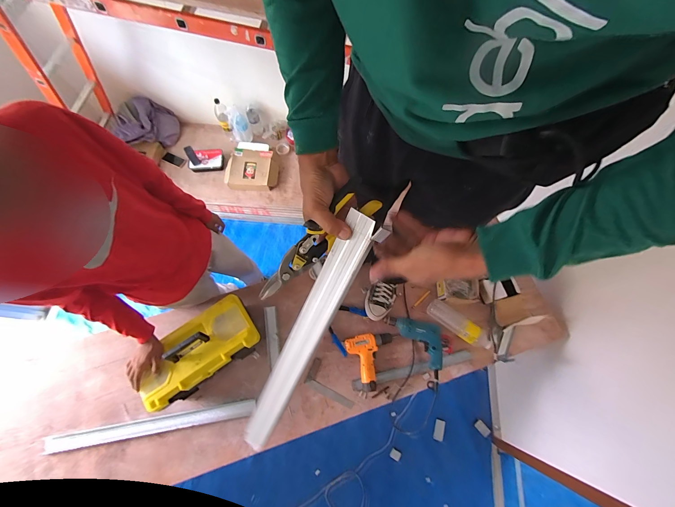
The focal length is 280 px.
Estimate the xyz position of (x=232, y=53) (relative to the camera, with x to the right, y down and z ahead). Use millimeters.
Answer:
(-633, -1202, 1705)

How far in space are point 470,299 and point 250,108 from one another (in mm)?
1797

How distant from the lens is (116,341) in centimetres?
113.6

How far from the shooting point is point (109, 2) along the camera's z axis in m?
0.966

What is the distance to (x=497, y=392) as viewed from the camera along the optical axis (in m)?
1.618

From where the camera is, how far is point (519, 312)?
1145 millimetres

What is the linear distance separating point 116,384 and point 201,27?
132.6 cm

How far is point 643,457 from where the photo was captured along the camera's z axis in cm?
98.6

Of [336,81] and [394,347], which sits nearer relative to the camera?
[336,81]

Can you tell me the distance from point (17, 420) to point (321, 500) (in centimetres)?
133.5

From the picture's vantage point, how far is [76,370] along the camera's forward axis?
3.557ft

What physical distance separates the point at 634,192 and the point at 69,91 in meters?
2.279

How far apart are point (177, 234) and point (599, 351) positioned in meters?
1.811

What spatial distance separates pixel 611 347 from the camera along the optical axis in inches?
48.32

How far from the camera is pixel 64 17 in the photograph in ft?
4.332

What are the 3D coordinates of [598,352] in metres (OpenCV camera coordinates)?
(1.167, 0.442, 1.267)

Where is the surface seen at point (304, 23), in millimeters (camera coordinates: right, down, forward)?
(-39, -266, 328)

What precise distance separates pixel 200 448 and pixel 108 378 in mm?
443

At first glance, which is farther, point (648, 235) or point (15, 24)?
point (15, 24)

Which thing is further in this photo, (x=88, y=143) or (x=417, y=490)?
(x=417, y=490)

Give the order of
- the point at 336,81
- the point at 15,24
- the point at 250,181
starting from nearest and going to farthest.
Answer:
the point at 336,81
the point at 15,24
the point at 250,181

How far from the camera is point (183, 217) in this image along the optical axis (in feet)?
3.290

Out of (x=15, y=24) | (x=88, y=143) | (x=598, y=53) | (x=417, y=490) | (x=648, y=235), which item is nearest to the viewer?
(x=598, y=53)
